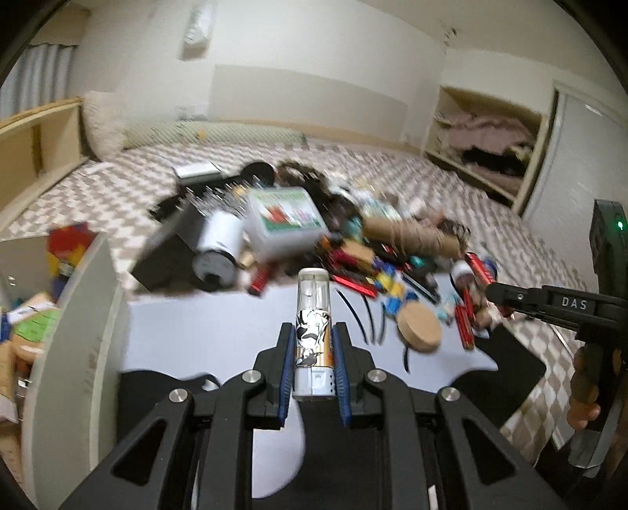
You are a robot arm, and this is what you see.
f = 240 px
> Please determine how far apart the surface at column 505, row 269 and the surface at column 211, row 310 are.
It's about 68.0 cm.
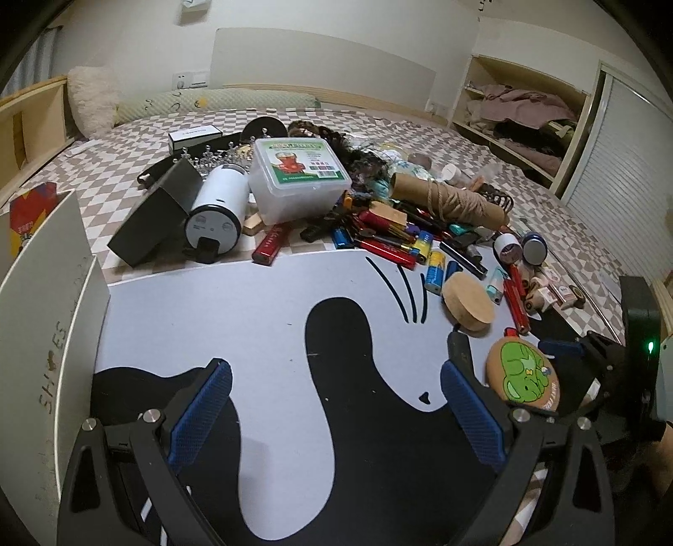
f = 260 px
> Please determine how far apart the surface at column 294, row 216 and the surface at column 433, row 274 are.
It's about 17.6 cm.
